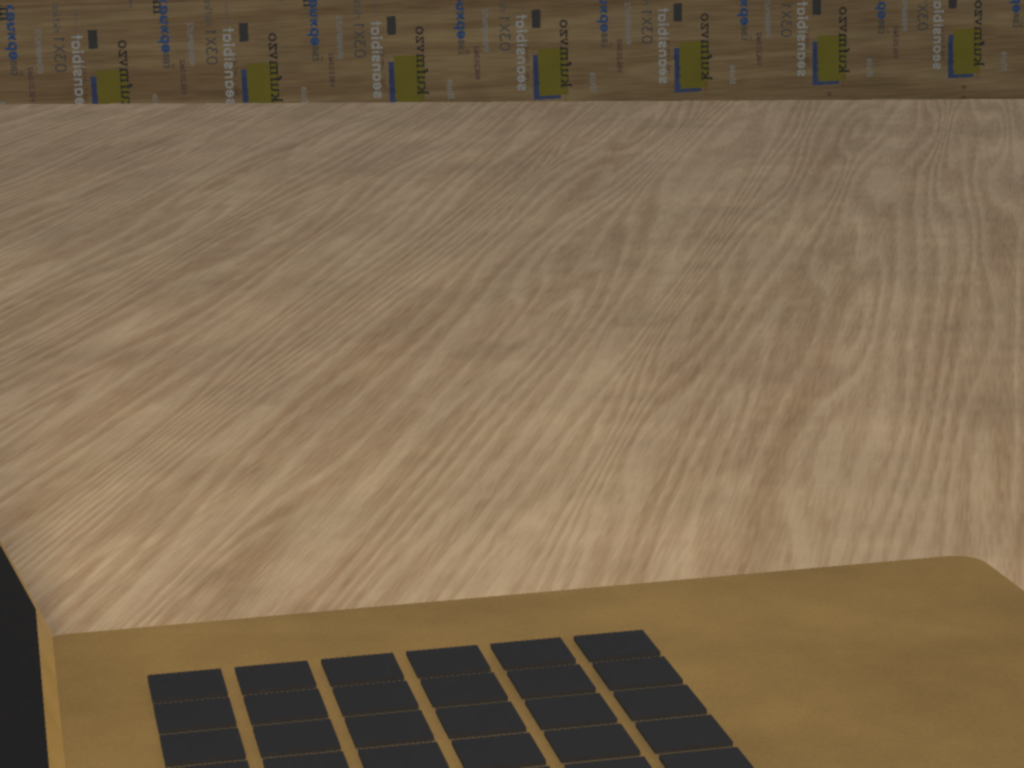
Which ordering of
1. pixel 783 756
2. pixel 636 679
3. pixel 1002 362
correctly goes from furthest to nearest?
pixel 1002 362 → pixel 636 679 → pixel 783 756

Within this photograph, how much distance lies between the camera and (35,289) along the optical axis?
1086mm

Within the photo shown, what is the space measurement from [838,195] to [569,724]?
765 millimetres

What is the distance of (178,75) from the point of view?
3313mm

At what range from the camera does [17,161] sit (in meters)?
1.465

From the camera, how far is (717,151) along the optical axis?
1426 mm

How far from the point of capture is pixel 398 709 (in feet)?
1.790

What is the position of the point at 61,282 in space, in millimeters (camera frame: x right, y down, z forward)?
(-189, -43, 1100)

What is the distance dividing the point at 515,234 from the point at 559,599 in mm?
579

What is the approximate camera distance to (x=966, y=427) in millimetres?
815

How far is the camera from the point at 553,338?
96.2 centimetres

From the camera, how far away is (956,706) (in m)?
0.539

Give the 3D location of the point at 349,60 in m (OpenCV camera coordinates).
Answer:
(-0.208, -0.414, 3.351)

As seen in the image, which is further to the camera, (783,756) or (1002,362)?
(1002,362)

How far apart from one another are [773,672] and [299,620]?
115 millimetres

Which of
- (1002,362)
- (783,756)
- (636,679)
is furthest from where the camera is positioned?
(1002,362)

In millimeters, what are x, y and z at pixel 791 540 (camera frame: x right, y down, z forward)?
(75, 42, 701)

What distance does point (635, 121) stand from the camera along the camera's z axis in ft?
5.115

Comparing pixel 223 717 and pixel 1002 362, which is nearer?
pixel 223 717

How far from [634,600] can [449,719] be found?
9.0 cm

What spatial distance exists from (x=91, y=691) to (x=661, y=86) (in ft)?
9.602

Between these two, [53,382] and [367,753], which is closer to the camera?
[367,753]
